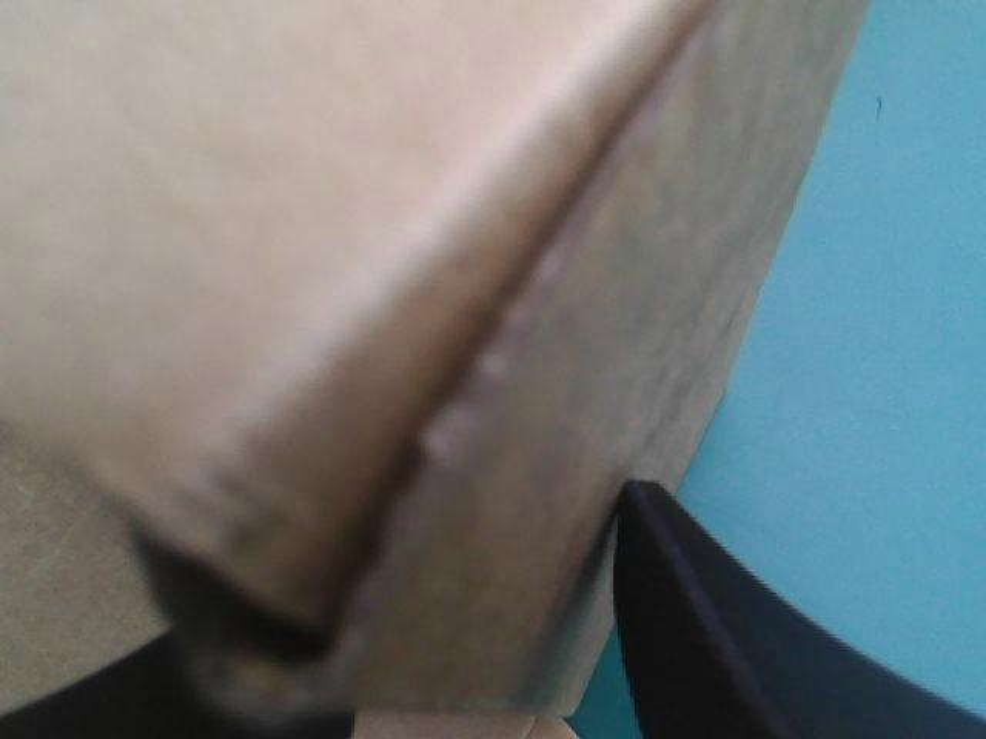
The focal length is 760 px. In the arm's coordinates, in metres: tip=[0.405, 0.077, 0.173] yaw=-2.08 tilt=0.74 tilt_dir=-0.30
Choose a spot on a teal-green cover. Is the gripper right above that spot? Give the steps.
Teal-green cover: pixel (878, 308)
Where the gripper would land: (556, 571)
Error right in the picture ≈ 0.095 m
Error up in the picture ≈ 0.075 m
Picture right, in the arm's axes = (cos(yaw), sin(yaw)) = (cos(-2.08), sin(-2.08)) = (-0.487, -0.873)
Picture up, in the arm's axes = (-sin(yaw), cos(yaw)) = (0.873, -0.487)
Move = error right × picture right + error up × picture up = 0.095 × (-0.487, -0.873) + 0.075 × (0.873, -0.487) = (0.019, -0.119) m
Goal = tip + move = (0.405, 0.077) + (0.019, -0.119) = (0.424, -0.042) m
Length of the move = √(0.019² + (-0.119)²) = 0.121 m
Lined up (within 0.02 m)? 0.121 ≥ 0.02, so no
